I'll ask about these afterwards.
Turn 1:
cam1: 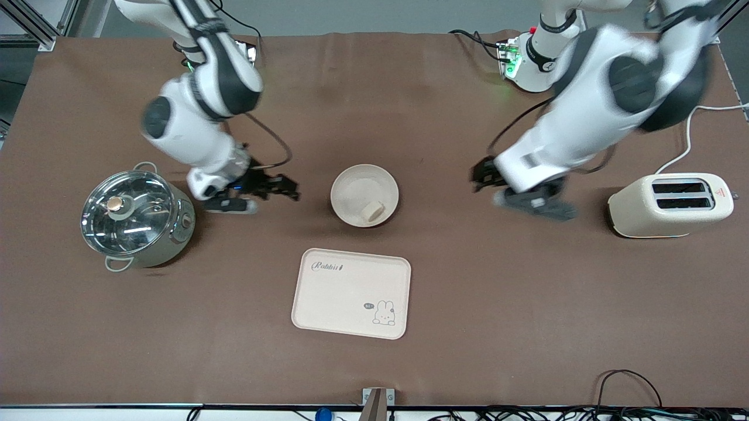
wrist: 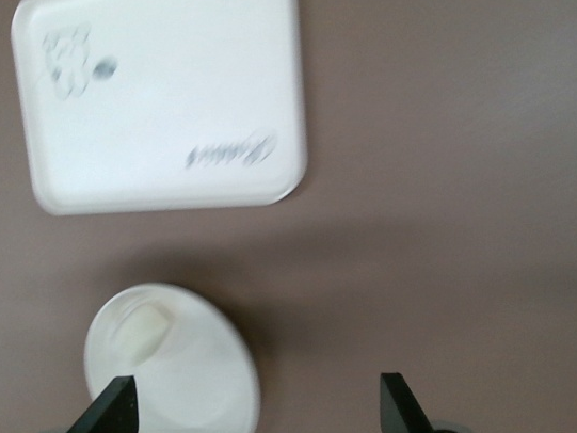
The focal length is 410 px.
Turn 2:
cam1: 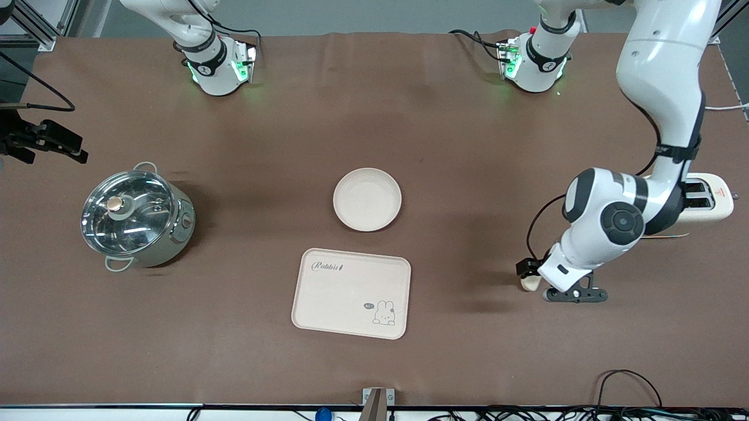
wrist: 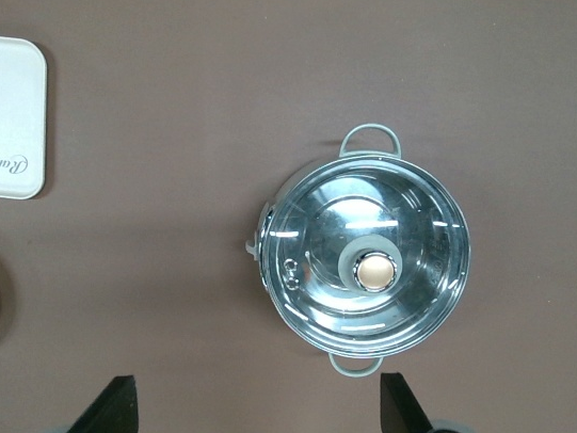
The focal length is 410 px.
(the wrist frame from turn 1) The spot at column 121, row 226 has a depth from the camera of 0.417 metres.
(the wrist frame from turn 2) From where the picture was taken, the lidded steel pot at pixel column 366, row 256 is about 0.427 metres away.
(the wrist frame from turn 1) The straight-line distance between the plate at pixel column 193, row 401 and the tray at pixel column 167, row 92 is 0.297 metres.
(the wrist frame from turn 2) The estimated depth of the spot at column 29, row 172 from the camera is 0.585 metres.
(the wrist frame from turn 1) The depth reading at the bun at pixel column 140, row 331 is 0.403 metres.
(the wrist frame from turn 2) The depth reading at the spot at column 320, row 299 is 0.525 metres.
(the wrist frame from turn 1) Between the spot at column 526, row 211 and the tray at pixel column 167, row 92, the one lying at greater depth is the tray at pixel column 167, row 92.
